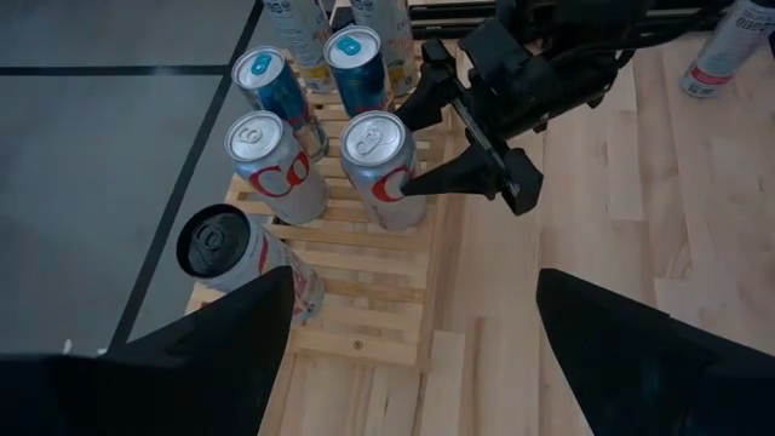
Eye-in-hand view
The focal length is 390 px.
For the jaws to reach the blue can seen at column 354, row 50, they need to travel 4.3 cm to the left, 8.0 cm up and 27.8 cm forward.
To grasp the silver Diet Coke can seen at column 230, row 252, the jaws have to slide left.
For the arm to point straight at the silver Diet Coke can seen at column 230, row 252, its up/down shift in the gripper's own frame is 5.2 cm down.
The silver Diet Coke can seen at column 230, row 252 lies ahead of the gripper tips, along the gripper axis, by 13.9 cm.
